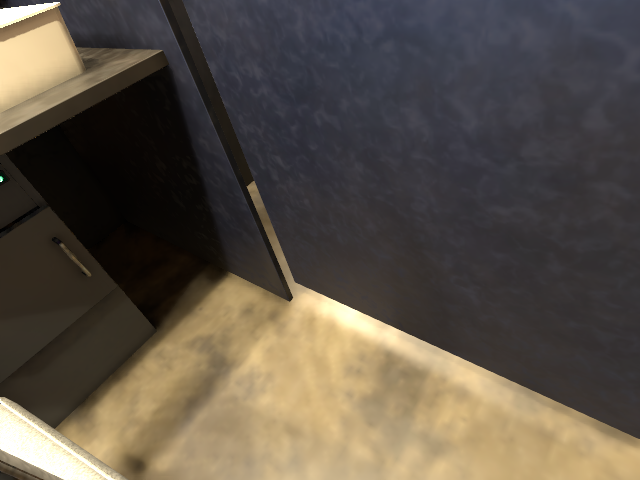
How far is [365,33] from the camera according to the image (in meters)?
0.559

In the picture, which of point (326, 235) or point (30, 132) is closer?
point (30, 132)

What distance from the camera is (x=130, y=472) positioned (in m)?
1.017

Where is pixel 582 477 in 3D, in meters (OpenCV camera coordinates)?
(0.529, 0.479, 0.808)

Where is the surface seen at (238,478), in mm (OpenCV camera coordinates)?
(-193, 566, 950)

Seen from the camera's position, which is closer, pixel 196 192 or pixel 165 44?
pixel 165 44

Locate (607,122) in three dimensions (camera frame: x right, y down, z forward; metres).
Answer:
(0.324, -0.133, 0.452)

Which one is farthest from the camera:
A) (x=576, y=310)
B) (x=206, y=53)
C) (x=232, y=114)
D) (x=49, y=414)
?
(x=49, y=414)

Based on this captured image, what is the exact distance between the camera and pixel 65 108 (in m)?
0.706

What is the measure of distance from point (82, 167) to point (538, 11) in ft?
5.730

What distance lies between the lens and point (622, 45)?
1.311 ft

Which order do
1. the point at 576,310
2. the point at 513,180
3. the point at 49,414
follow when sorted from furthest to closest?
the point at 49,414 > the point at 576,310 > the point at 513,180

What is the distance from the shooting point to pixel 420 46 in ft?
1.719

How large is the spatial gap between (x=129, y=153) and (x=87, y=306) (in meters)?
0.504

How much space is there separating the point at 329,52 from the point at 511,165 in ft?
1.043

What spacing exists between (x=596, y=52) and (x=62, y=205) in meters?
1.829

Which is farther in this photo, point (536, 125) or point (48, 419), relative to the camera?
point (48, 419)

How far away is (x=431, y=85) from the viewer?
1.806 feet

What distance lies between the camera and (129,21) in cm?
81.8

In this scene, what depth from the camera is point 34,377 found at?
1.071 meters

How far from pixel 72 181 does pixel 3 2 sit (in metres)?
0.694

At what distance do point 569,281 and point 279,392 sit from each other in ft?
2.506

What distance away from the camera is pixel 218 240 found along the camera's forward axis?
1331 millimetres
